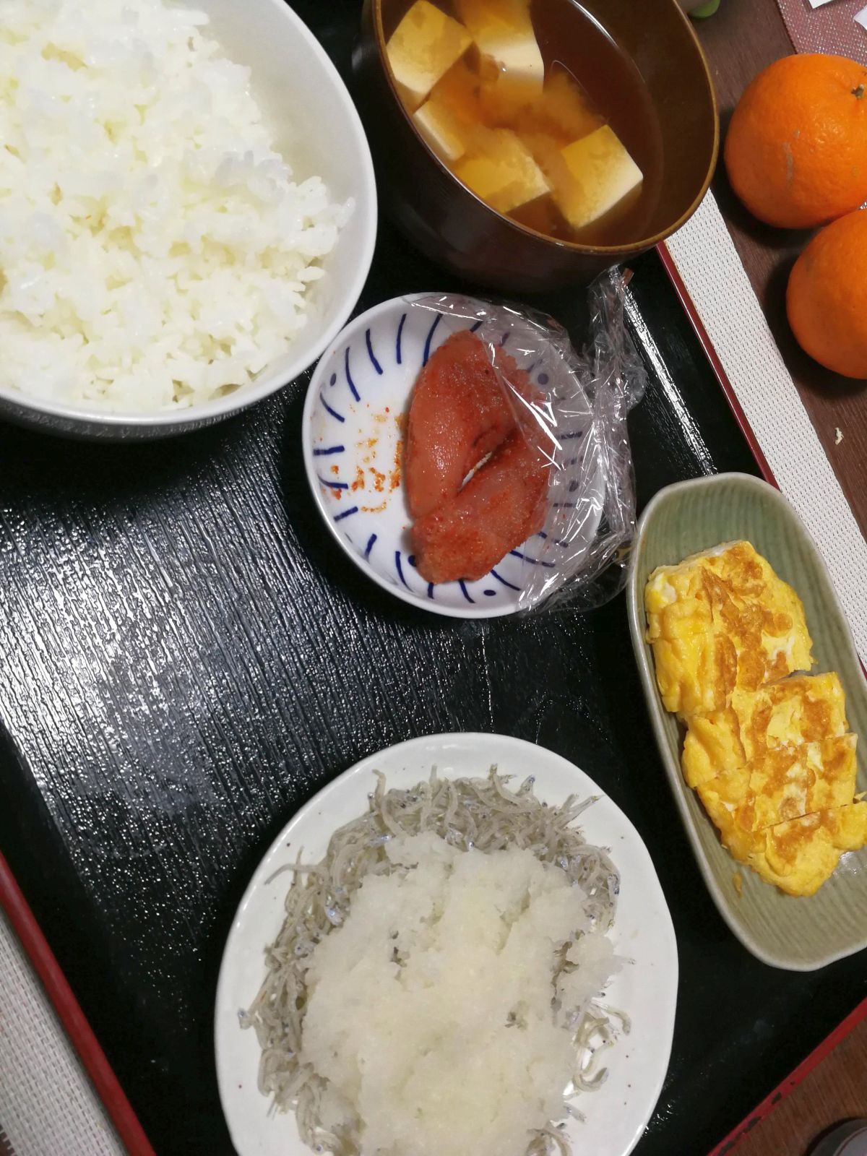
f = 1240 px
Between the mentaiko roe at (462,446) and the spot at pixel (244,910), the one closer to the camera is the spot at pixel (244,910).
Between the spot at pixel (589,114) and the spot at pixel (739,61), the lens is nearest to the spot at pixel (589,114).
The camera is separated from the spot at pixel (352,182) by 318 millimetres.
The z-distance from the camera to the small blue and white dish at (375,458) is 373 millimetres.
The depth of the tofu cube in soup at (503,171) is 356 millimetres.
Measured in 3D, the distance from the tofu cube in soup at (503,171) to the small blue and white dish at (375,458) is 91 millimetres.
